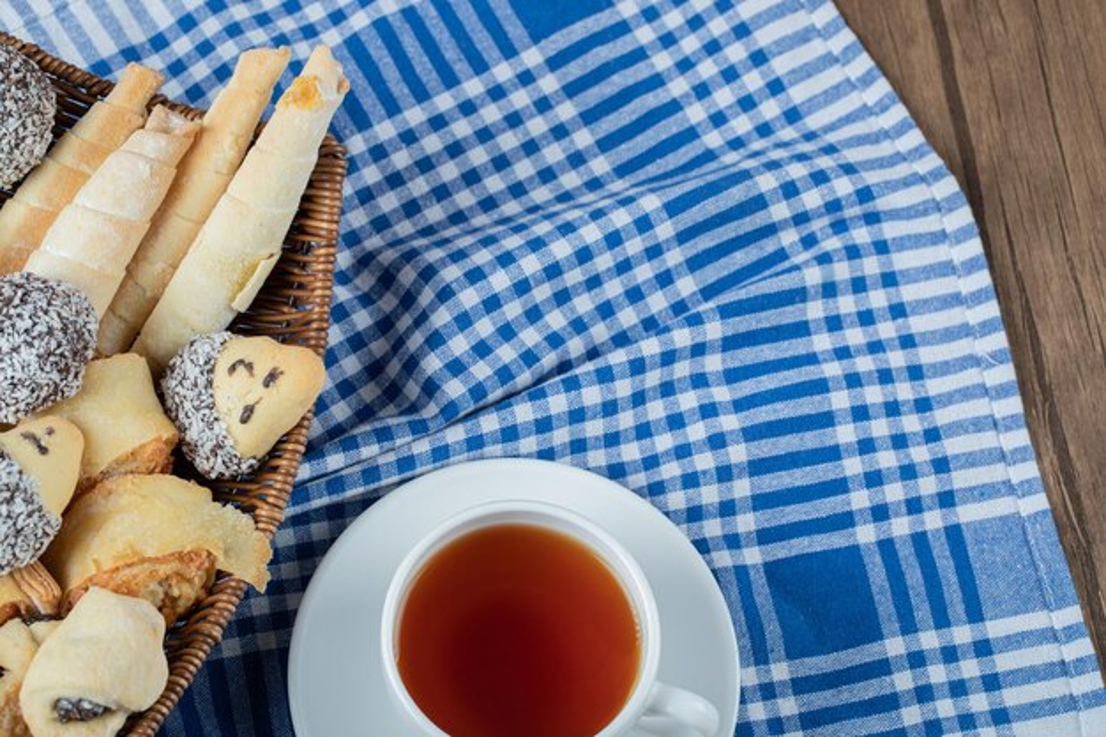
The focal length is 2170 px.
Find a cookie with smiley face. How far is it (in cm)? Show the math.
Position in the image: (237, 398)
Opposite edges: (181, 432), (313, 354)
Span in pixels = √((313 − 181)² + (432 − 354)²) = 153 px
Actual span ≈ 4.7 cm
Depth = focal length × actual span / span in pixels = 2170 × 4.7 / 153 = 66.7 cm
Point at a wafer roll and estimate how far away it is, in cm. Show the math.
Position in the image: (246, 216)
Opposite edges: (158, 372), (338, 64)
Span in pixels = √((338 − 158)² + (372 − 64)²) = 357 px
Actual span ≈ 11.5 cm
Depth = focal length × actual span / span in pixels = 2170 × 11.5 / 357 = 69.9 cm
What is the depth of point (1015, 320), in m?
0.849
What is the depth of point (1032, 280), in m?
0.855
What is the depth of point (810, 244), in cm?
83.3
